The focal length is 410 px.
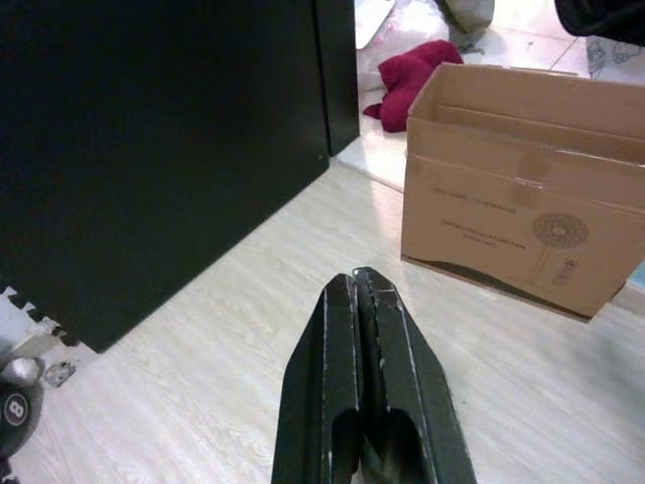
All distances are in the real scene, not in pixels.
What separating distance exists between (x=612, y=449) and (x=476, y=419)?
0.220m

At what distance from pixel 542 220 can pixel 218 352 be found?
706 mm

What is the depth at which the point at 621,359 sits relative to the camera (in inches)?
31.41

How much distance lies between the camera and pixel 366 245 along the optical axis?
1.051 m

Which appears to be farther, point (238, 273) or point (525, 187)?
point (238, 273)

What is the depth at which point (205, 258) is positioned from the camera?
3.292 ft

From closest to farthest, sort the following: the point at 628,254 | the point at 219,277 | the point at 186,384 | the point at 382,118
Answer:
1. the point at 628,254
2. the point at 186,384
3. the point at 219,277
4. the point at 382,118

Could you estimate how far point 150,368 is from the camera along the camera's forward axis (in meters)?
0.896

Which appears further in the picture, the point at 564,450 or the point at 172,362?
the point at 172,362

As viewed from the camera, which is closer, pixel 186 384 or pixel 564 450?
pixel 564 450

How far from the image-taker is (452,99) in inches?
33.39

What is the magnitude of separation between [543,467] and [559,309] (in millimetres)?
304

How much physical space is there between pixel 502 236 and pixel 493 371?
0.280 meters

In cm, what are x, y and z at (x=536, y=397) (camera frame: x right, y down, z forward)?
(39.5, 30.1, 77.5)

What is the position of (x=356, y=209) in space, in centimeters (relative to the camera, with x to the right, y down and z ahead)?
(7.7, -8.6, 114.8)

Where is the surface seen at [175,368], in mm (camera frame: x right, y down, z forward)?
(-335, 281, 889)

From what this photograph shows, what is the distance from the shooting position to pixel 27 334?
883 millimetres

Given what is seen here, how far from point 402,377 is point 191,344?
3.082 ft

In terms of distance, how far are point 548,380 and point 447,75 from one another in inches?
25.09

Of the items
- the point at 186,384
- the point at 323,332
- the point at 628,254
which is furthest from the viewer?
the point at 186,384

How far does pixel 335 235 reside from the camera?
1087 millimetres

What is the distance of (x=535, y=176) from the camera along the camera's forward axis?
0.661 metres

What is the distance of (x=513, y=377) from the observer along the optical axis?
2.676ft
